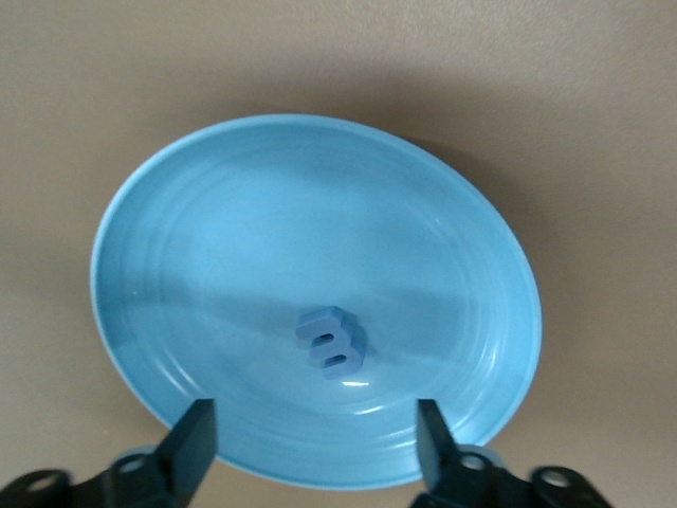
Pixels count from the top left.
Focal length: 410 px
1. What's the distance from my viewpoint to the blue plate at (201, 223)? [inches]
7.1
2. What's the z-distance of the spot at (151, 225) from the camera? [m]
0.178
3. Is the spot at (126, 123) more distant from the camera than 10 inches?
Nope.
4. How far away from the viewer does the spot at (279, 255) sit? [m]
0.186
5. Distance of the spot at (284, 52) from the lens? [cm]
15.3
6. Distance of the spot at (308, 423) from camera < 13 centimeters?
Nope.
